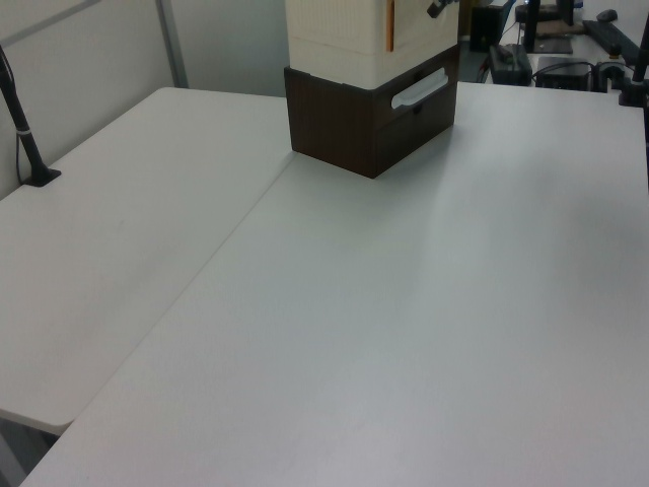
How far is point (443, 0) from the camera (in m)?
1.22
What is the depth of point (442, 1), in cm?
122.6
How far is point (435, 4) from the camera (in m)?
1.24
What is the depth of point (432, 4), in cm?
124.2
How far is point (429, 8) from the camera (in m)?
1.25
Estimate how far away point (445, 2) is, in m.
1.23
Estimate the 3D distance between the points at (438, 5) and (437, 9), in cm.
1.0
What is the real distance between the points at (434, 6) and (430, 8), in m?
0.01
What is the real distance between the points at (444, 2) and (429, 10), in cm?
3.7
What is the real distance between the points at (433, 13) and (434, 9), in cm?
1.2
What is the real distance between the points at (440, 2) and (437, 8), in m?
0.02
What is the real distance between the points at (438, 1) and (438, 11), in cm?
2.3
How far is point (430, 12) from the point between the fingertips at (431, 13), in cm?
0.7
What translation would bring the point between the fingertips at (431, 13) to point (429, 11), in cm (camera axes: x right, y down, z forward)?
-0.5, -0.2, -0.5
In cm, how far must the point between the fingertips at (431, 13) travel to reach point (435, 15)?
1.2
